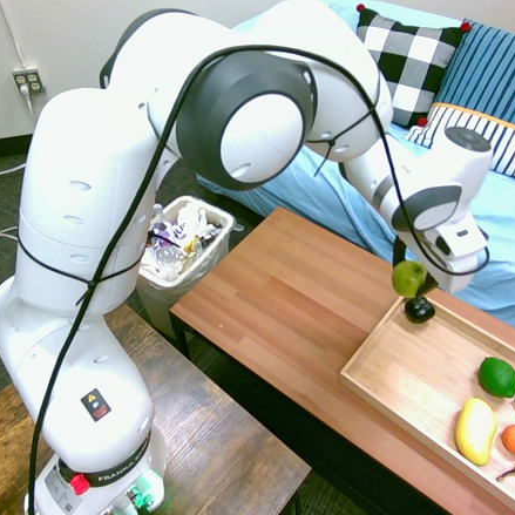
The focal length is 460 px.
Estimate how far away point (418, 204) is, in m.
0.632
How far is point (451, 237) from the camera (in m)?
0.718
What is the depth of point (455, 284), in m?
0.743
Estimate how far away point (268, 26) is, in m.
0.429
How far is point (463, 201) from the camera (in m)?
0.685
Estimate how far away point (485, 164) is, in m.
0.643
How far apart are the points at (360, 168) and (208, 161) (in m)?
0.410
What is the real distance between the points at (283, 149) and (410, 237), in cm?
55.6
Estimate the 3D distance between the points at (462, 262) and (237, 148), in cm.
53.4
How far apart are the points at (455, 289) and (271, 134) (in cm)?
55.1
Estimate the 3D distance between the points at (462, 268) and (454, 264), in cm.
1.5
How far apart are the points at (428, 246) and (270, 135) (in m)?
0.549
